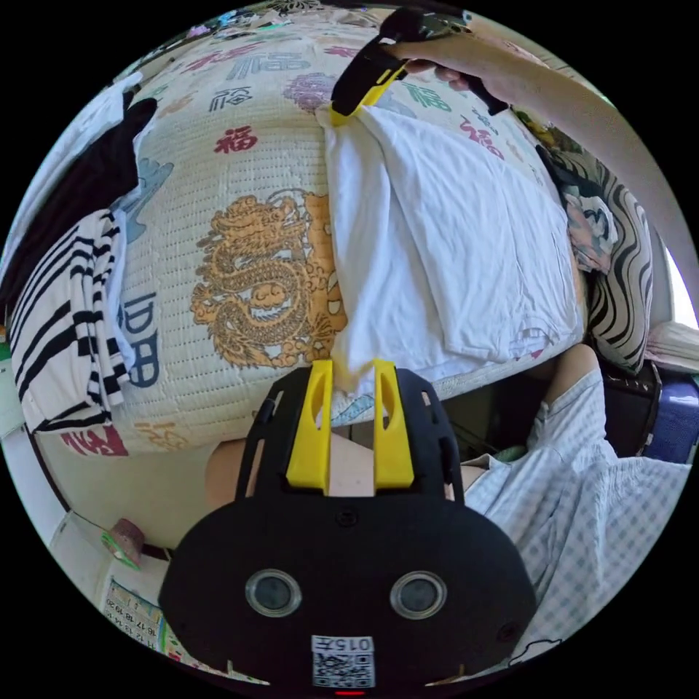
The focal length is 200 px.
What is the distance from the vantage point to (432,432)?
0.247ft

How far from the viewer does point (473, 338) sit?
0.210m

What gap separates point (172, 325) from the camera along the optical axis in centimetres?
13.1

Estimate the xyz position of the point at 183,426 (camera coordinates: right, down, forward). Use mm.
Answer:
(-148, 61, 136)

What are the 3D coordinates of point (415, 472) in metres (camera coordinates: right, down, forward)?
(0.022, 0.040, 0.062)

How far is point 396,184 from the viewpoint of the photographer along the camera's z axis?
6.17 inches

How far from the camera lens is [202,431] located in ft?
0.466

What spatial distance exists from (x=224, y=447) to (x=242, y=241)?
7.27 inches

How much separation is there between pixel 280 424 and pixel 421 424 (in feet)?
0.191

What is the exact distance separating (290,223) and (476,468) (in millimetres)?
389

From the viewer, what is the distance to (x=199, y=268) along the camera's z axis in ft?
0.449

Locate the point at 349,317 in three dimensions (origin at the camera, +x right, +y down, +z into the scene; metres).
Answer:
(-0.003, -0.031, 0.162)

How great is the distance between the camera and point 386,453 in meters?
0.069

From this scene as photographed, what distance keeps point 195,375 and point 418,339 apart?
20.3cm

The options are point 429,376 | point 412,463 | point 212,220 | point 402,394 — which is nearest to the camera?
point 412,463

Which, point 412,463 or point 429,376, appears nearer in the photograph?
point 412,463

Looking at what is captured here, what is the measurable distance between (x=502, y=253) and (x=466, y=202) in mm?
89

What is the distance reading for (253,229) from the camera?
146 mm

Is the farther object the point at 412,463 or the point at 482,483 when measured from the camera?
the point at 482,483

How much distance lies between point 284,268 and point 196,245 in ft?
0.289

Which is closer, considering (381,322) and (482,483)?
(381,322)

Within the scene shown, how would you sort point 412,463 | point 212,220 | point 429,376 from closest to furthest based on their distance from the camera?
point 412,463
point 212,220
point 429,376

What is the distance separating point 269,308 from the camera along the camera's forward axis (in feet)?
0.511
